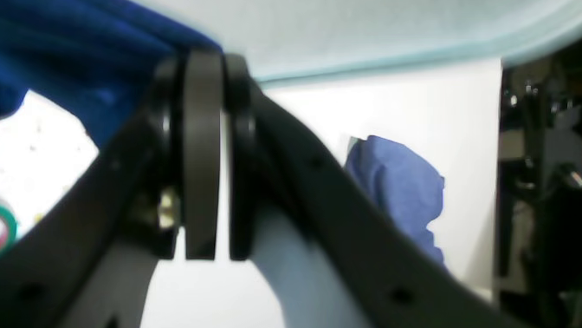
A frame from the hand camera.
farther one between pixel column 314, row 313 and pixel column 427, row 153: pixel column 427, row 153
camera range gap pixel column 458, row 196 over pixel column 206, row 194 (cm): 105.2
lens-to-pixel column 335, row 194 distance (cm): 7.7
depth to pixel column 356, row 272 (cm): 6.4
